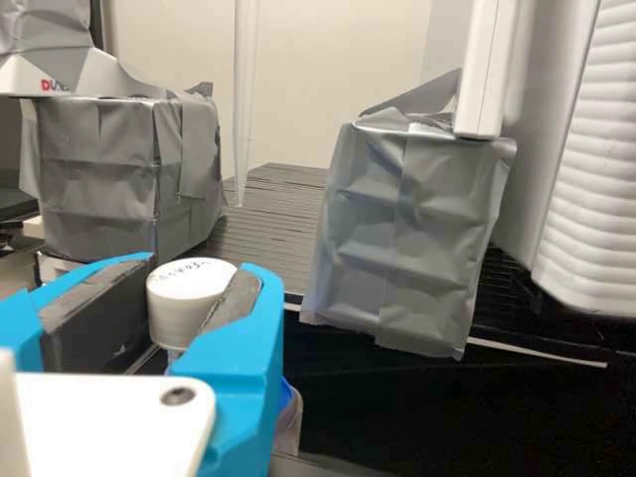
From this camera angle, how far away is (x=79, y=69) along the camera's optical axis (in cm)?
30.0

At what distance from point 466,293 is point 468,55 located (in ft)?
0.383

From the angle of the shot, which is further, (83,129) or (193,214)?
(193,214)

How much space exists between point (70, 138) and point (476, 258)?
0.262m

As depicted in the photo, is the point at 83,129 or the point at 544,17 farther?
the point at 83,129

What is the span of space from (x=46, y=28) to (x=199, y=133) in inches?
4.33

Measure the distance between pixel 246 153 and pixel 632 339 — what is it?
0.253m

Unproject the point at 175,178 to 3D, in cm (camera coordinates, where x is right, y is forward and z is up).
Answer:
(-9.8, 30.1, 4.2)

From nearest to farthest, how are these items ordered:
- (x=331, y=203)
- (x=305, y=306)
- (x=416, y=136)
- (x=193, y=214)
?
1. (x=416, y=136)
2. (x=331, y=203)
3. (x=305, y=306)
4. (x=193, y=214)

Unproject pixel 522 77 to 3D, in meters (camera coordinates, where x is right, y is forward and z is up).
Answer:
(0.121, 0.260, 0.096)

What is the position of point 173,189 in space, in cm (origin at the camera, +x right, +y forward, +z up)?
(-10.0, 30.1, 3.5)

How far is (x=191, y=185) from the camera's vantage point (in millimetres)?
321

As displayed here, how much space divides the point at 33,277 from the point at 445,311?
324 millimetres

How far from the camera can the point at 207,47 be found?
802mm

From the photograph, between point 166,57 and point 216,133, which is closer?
point 216,133

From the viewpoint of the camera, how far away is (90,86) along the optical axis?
12.14 inches

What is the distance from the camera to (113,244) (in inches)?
11.80

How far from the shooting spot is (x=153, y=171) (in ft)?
0.919

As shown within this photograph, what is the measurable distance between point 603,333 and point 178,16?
0.828 meters

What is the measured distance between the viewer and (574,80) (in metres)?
0.205

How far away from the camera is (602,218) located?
187 millimetres

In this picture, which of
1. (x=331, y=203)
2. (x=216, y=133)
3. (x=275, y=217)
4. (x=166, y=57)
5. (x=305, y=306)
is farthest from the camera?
(x=166, y=57)

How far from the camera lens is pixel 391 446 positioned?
37.5 centimetres
